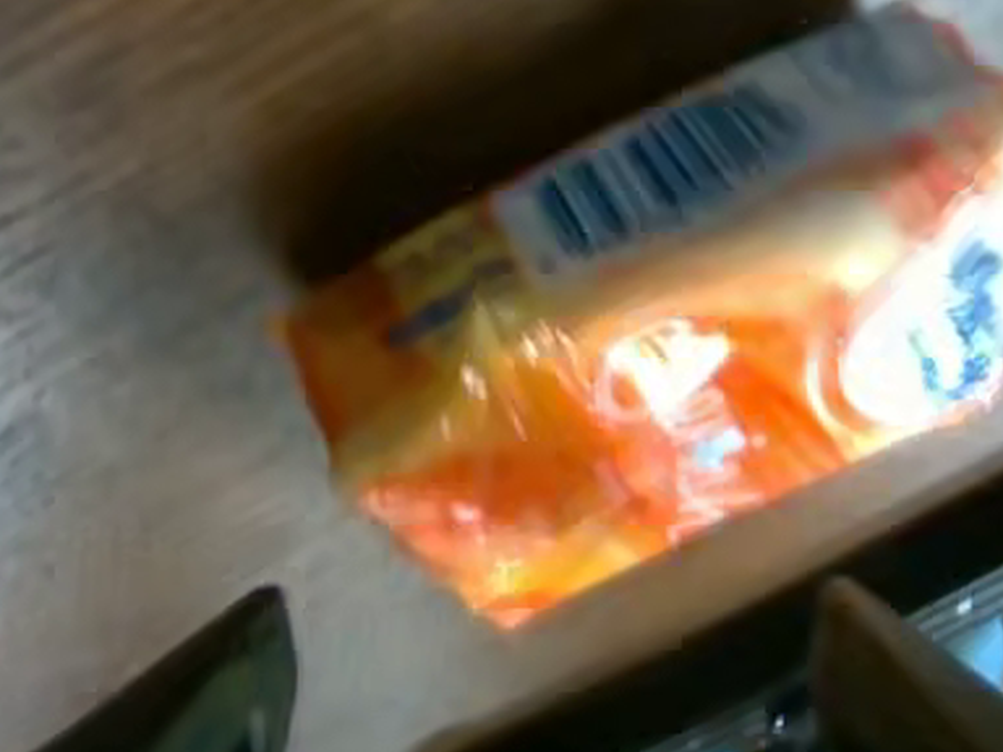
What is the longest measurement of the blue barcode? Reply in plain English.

Measured along its longest side, the blue barcode is about 0.025 m.

